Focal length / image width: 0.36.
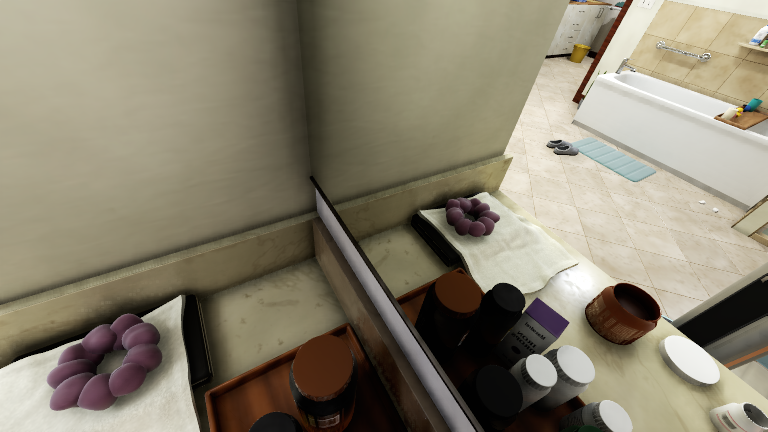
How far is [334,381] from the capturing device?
34.1cm

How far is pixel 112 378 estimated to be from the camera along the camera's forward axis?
40.8 cm

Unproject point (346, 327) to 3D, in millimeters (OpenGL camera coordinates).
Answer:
(-70, -208, -555)

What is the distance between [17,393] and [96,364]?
0.097m

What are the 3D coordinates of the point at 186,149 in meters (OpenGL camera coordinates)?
(-0.281, 0.094, -0.424)

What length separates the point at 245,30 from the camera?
1.218ft

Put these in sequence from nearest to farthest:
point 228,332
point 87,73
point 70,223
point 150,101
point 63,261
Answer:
point 87,73, point 150,101, point 70,223, point 63,261, point 228,332

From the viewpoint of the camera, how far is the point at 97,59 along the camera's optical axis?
0.321m

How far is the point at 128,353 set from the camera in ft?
1.432

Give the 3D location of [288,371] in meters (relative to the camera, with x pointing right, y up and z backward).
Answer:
(-0.162, -0.264, -0.506)

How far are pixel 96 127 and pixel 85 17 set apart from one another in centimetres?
11.9

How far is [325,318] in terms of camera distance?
1.933 ft

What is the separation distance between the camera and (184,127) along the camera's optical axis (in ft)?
1.327

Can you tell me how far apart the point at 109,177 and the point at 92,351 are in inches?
10.37

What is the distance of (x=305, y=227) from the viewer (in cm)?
61.6

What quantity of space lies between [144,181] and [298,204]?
0.798 ft

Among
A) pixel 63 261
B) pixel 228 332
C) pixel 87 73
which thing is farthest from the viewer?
pixel 228 332

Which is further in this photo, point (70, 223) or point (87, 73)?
point (70, 223)

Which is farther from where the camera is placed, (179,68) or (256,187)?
(256,187)

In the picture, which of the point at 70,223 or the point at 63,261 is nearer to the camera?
the point at 70,223

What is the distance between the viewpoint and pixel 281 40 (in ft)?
1.307

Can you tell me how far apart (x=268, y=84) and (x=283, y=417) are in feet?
1.384

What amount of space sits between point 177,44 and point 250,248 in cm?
34.8
